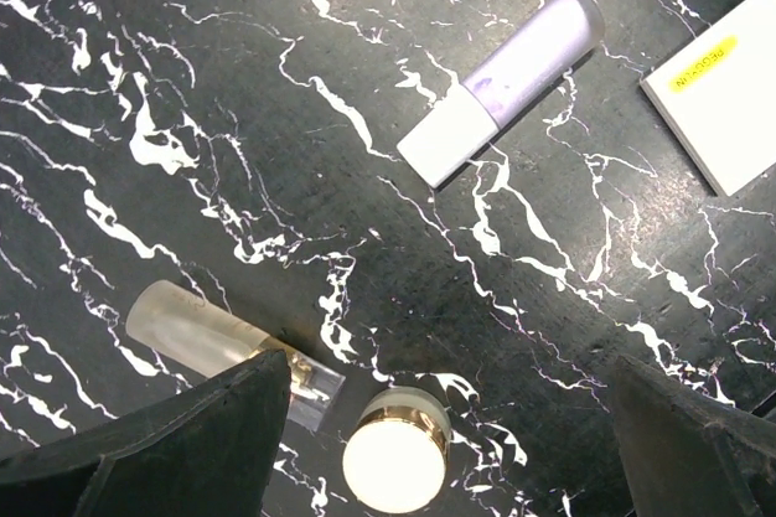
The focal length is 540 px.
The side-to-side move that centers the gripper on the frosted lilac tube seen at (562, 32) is 5.4 cm to the right.
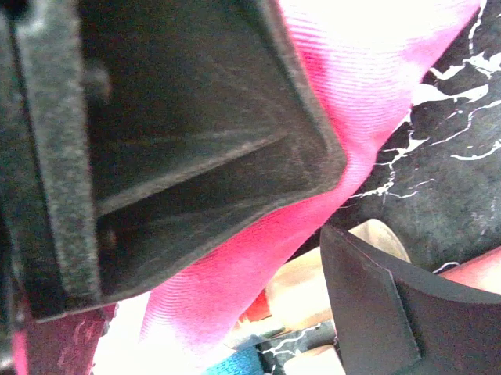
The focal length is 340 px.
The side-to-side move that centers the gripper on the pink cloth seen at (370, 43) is 3.4 cm to the right.
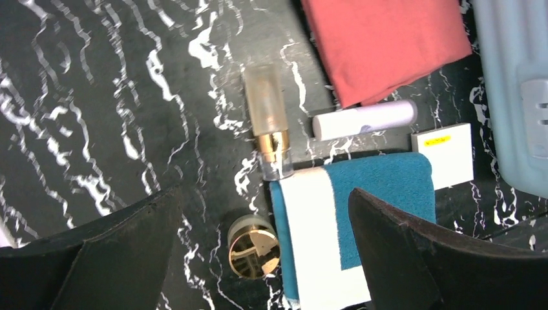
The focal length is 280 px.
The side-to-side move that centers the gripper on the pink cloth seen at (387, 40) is 13.4 cm to the right.
